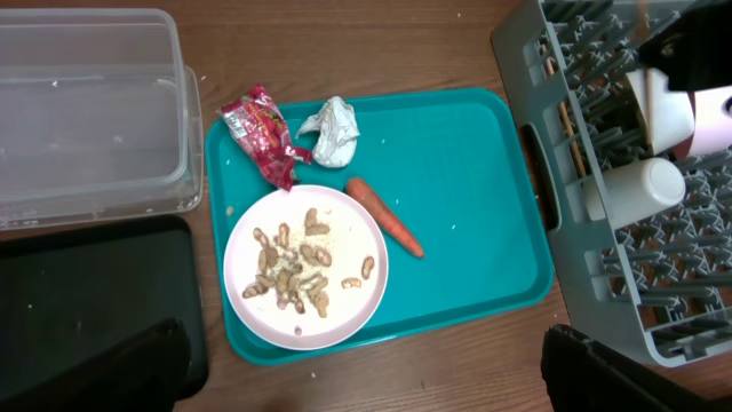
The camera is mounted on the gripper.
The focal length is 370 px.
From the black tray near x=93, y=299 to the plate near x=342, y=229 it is 28.1 cm.
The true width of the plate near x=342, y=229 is 18.7 cm.
